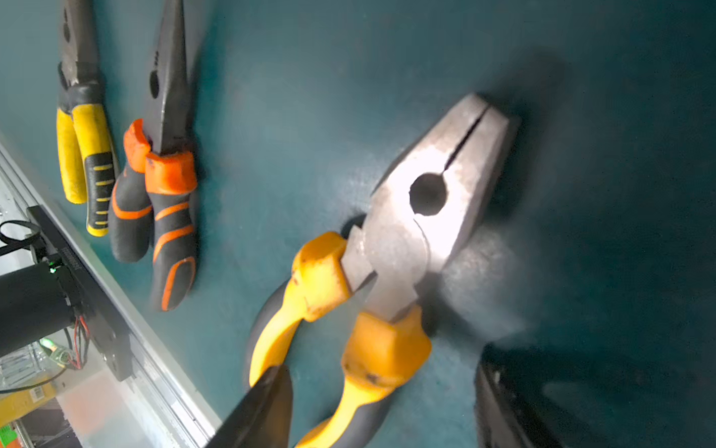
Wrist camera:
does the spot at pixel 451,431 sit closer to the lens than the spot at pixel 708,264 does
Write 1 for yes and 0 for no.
0
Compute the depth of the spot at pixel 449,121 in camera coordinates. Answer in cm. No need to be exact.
7
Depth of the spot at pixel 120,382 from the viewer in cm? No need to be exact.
36
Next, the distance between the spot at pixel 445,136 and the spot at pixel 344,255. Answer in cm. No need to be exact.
4
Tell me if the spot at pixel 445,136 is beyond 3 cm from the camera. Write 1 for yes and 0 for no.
1
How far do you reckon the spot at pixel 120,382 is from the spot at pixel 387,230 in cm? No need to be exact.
40
